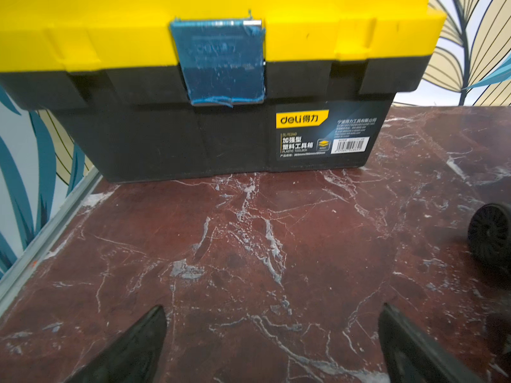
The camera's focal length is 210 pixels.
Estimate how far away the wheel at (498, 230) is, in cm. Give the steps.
Physical size ≈ 5.1 cm
Opposite edges: (492, 265), (504, 203)
Size in pixels = √((504 - 492)² + (265 - 203)²) = 63 px
Distance = focal length · physical size / size in pixels = 210 · 5.1 / 63 = 17.0 cm
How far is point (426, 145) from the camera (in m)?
0.319
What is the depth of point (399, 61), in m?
0.178
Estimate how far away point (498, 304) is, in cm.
17.8
